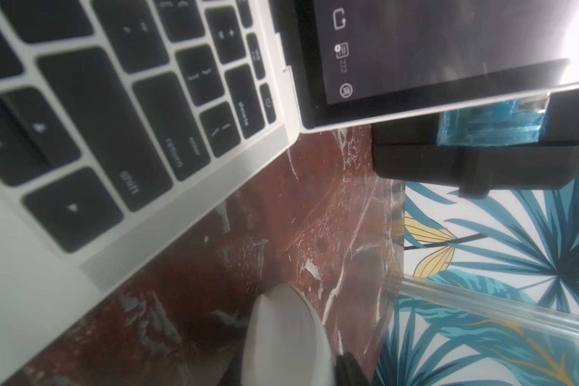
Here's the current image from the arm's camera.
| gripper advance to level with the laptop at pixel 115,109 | 1.5 cm |
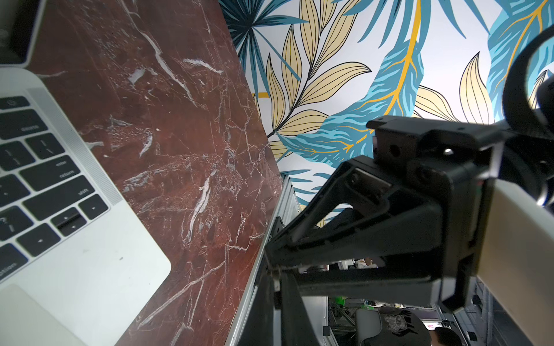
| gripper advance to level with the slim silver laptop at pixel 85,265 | 4.9 cm |
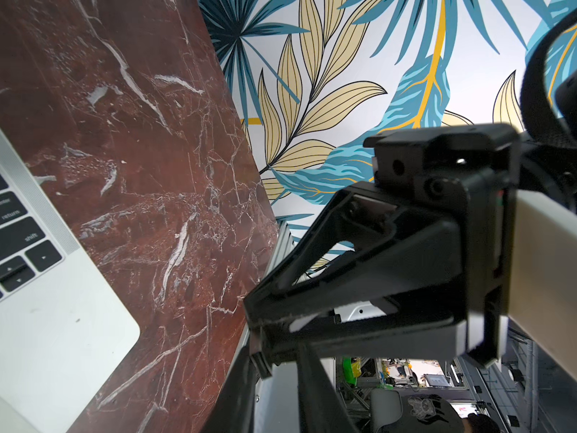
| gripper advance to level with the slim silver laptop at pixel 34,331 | 5.1 cm |
